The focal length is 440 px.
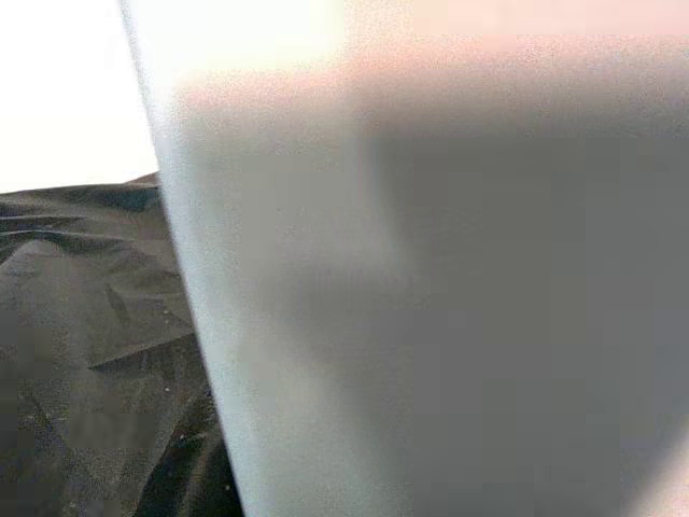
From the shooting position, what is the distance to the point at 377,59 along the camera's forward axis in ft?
0.22

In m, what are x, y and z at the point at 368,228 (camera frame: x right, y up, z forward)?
(0.003, 0.005, 0.075)

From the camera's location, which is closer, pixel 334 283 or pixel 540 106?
pixel 540 106

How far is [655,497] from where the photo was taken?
0.08 metres

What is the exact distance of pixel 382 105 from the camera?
2.65 inches

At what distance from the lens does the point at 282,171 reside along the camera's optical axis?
8.3cm

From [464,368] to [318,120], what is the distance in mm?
48

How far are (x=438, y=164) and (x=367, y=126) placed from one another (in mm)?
13

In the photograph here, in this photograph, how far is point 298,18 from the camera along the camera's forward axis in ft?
0.24

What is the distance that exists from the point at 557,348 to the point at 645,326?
0.01 meters

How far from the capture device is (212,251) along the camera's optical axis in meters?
0.09

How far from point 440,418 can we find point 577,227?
3.7cm

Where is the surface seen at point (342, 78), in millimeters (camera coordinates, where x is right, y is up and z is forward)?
(-1, 28, 70)

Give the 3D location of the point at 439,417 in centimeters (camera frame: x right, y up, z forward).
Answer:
(1.5, -2.7, 7.4)

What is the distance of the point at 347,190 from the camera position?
0.249 ft

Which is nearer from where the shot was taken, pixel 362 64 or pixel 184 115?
pixel 362 64

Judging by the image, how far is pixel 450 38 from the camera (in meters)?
0.06

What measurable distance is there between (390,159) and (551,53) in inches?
1.02

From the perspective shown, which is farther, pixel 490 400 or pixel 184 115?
pixel 184 115

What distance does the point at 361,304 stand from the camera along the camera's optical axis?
78mm
